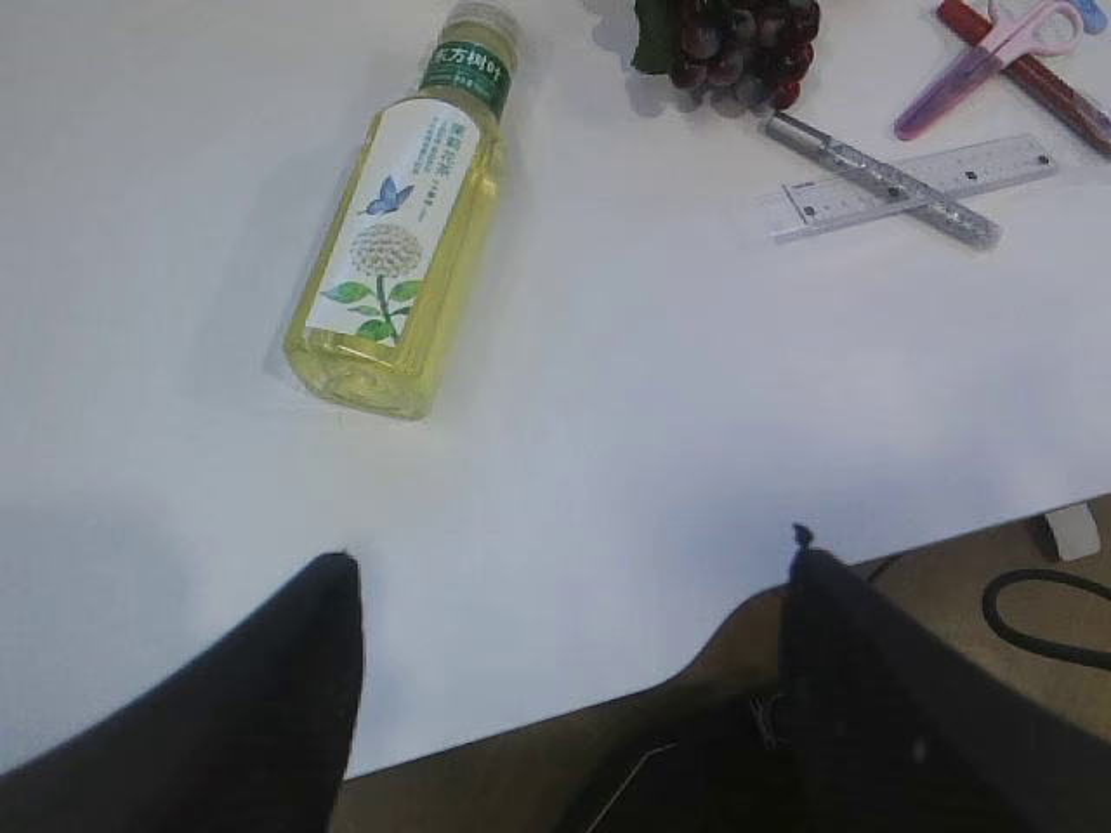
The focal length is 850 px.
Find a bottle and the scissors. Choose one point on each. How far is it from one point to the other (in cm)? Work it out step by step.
Bottle: at (387, 290), depth ~ 34.4 cm
Scissors: at (1012, 39), depth ~ 46.8 cm
Difference in the image plane ~ 35.0 cm
Depth difference = 46.8 - 34.4 = 12.4 cm
Straight-line distance = sqrt(difference in the image plane**2 + depth difference**2) = sqrt(35.0**2 + 12.4**2) = 37.1 cm
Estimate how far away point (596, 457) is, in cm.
38.5
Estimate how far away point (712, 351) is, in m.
0.408
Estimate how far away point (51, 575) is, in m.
0.355
